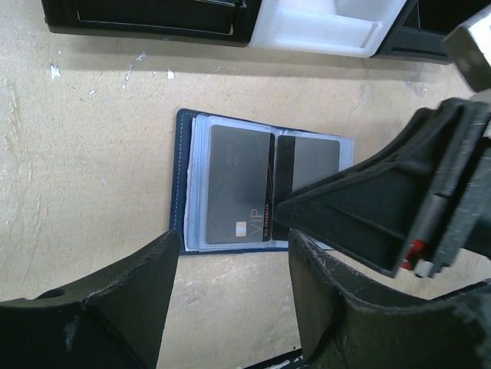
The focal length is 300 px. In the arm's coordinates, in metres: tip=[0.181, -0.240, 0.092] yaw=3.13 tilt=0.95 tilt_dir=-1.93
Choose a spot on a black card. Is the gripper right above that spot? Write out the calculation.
Black card: pixel (241, 153)
Where the gripper would land: (193, 226)
Error right in the image ≈ 0.034 m
Error up in the image ≈ 0.053 m
Image right, in the arm's axes = (cos(yaw), sin(yaw)) = (cos(3.13), sin(3.13)) = (-1.000, 0.012)
Image up, in the arm's axes = (-sin(yaw), cos(yaw)) = (-0.012, -1.000)
Move = error right · image right + error up · image up = 0.034 · (-1.000, 0.012) + 0.053 · (-0.012, -1.000) = (-0.035, -0.053) m
Target = tip + move = (0.181, -0.240) + (-0.035, -0.053) = (0.146, -0.293) m
Distance to move = √((-0.035)² + (-0.053)²) = 0.064 m
Lined up (within 0.02 m)? 0.064 ≥ 0.02, so no
